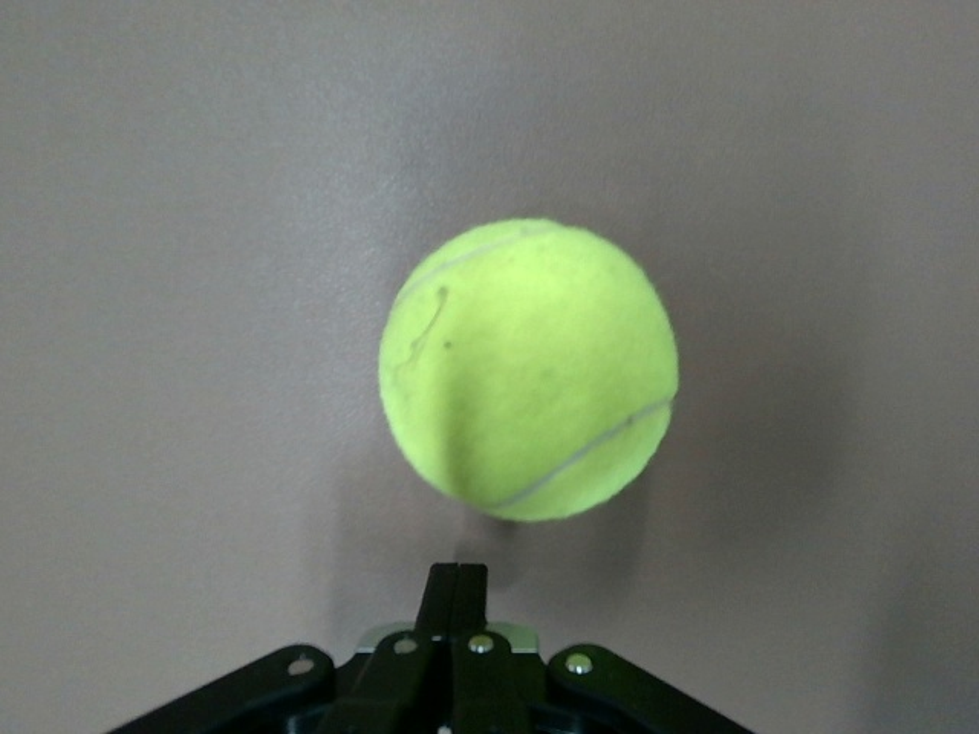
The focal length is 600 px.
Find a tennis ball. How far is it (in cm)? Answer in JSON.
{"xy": [528, 375], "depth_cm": 11.5}
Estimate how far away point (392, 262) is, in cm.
15.5
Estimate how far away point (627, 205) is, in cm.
15.3
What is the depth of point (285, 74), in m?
0.150
